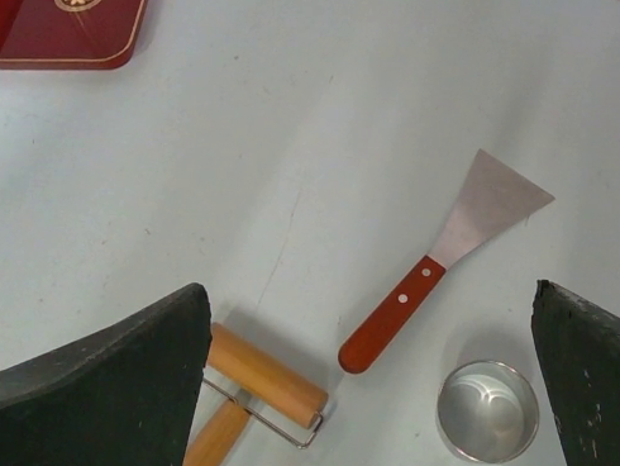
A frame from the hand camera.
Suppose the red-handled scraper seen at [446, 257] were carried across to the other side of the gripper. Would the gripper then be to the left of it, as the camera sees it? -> No
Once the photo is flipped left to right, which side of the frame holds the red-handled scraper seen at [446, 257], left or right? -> Left
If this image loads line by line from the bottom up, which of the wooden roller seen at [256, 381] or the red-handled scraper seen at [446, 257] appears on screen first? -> The wooden roller
